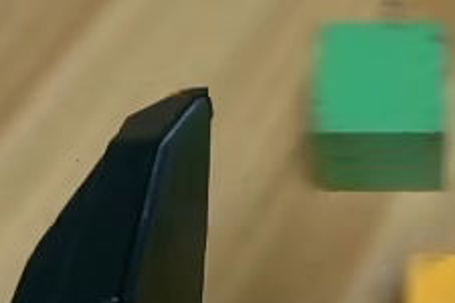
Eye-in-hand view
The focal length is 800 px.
To fit around the green block, the fingers should spread 0.039 metres.
Along the camera's viewing axis, the green block is 0.243 metres out.
